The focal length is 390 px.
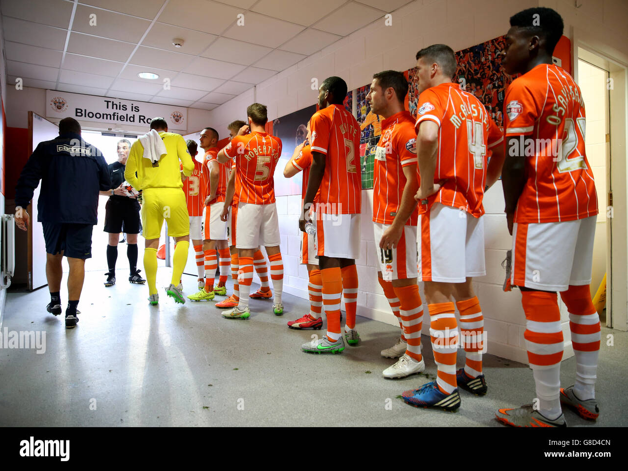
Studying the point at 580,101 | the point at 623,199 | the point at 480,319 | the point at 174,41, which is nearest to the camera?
the point at 580,101

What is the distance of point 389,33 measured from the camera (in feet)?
11.2

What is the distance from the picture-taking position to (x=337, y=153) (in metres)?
2.45

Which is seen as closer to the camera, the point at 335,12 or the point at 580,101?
the point at 580,101

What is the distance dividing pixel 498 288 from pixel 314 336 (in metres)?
1.29

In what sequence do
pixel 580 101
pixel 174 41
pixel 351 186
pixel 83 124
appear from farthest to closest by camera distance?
pixel 83 124 → pixel 174 41 → pixel 351 186 → pixel 580 101

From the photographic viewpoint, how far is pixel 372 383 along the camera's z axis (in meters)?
2.08

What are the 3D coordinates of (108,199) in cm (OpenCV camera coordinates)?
(-274, -48, 518)

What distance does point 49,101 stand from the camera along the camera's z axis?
18.9 ft

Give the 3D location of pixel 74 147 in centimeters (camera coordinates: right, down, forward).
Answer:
(-197, -73, 318)

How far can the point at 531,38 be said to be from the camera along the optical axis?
5.09 ft

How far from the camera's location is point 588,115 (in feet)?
11.7

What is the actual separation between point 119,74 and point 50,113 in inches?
58.6

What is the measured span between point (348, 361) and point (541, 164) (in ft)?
5.12

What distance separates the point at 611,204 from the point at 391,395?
8.34 ft

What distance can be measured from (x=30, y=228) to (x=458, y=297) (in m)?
5.11

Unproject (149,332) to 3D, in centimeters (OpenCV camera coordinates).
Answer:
(-126, 75, 298)

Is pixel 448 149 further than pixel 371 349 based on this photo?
No

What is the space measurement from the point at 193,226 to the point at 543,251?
13.3 feet

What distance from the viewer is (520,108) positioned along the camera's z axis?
1.46 meters

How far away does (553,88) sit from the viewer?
145 centimetres

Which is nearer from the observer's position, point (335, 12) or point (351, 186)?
point (351, 186)

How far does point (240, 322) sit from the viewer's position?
3305 millimetres
